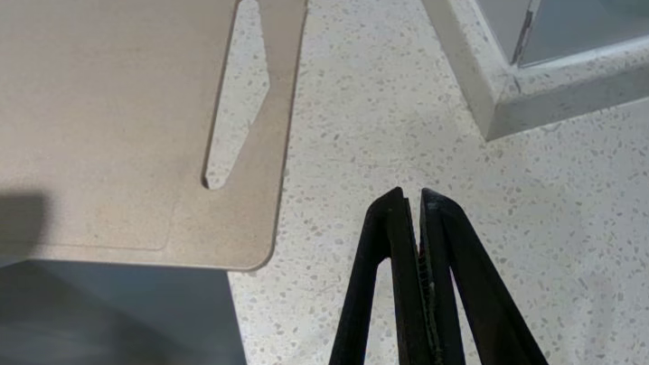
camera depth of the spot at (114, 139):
15 inches
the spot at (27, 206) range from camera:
14 inches
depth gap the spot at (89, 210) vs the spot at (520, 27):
2 inches
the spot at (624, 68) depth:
13 inches
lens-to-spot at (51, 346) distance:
23 inches
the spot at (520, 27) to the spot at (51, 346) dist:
21 inches
